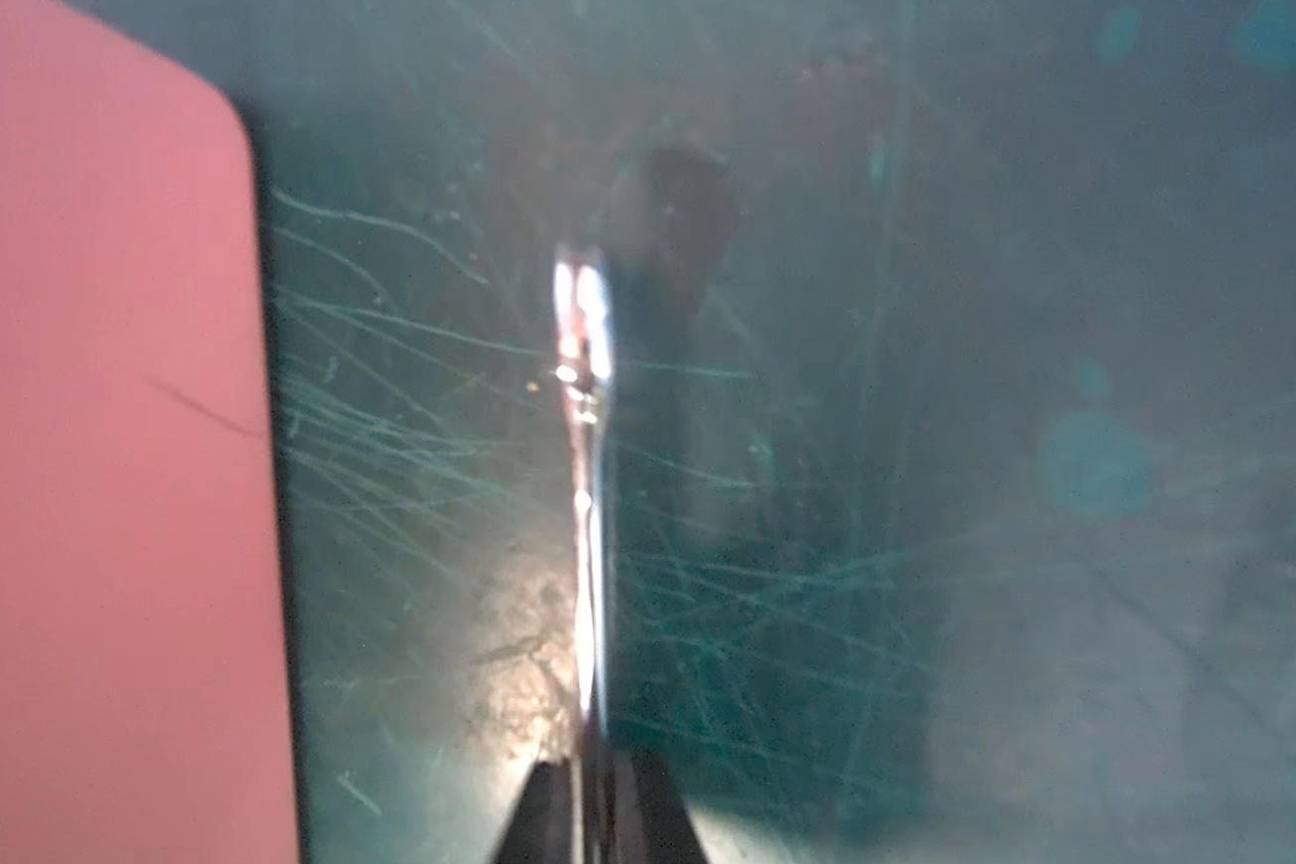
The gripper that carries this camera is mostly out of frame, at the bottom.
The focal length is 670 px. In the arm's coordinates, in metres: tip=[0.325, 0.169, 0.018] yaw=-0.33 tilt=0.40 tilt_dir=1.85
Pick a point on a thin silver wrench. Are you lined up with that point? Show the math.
Thin silver wrench: pixel (587, 480)
Going straight down, the gripper lands at: (580, 820)
Gap right in the image ≈ 0.000 m
Gap up in the image ≈ 0.044 m
Image right, in the arm's axes = (cos(yaw), sin(yaw)) = (cos(-0.33), sin(-0.33)) = (0.946, -0.324)
Image up, in the arm's axes = (-sin(yaw), cos(yaw)) = (0.324, 0.946)
Move = gap right × image right + gap up × image up = 0.000 × (0.946, -0.324) + 0.044 × (0.324, 0.946) = (0.014, 0.042) m
New position = tip + move = (0.325, 0.169) + (0.014, 0.042) = (0.339, 0.211) m
Length of the move = √(0.014² + 0.042²) = 0.044 m
Lined up (within 0.02 m)? 0.044 ≥ 0.02, so no
